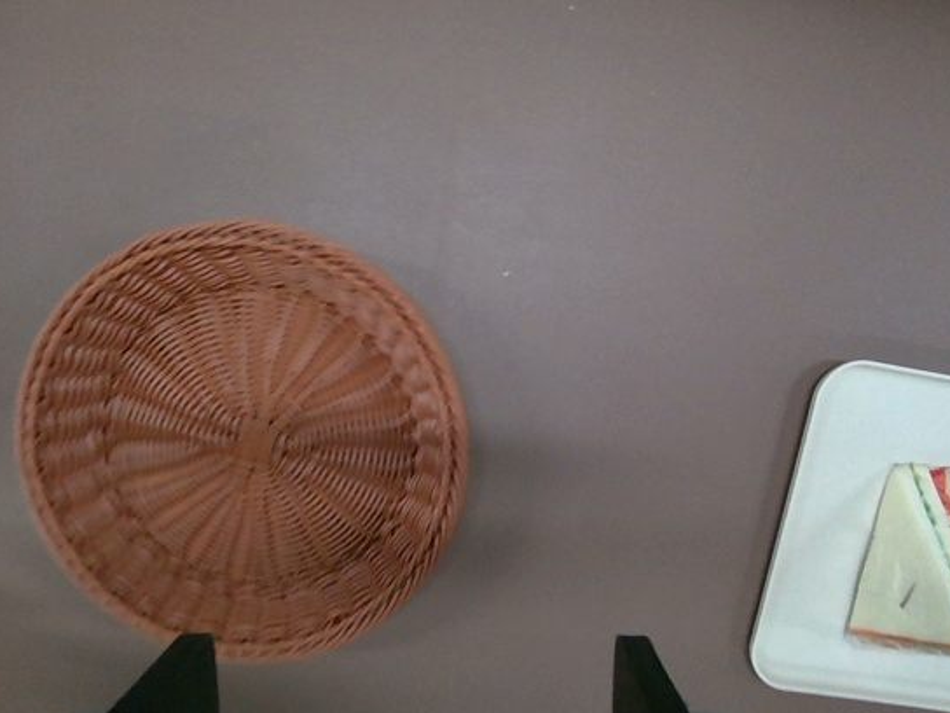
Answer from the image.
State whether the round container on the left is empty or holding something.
It is empty.
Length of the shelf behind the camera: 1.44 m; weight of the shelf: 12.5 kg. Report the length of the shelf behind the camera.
1.44 m
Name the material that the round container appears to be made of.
Woven wicker or rattan
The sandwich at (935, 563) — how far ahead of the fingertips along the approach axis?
0.288 m from the fingertips.
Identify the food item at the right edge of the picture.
A triangular sandwich
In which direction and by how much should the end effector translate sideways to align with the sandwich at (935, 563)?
0.334 m to the right, roughly.
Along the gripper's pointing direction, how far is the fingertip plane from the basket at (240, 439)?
Roughly 0.319 m ahead of the tips.
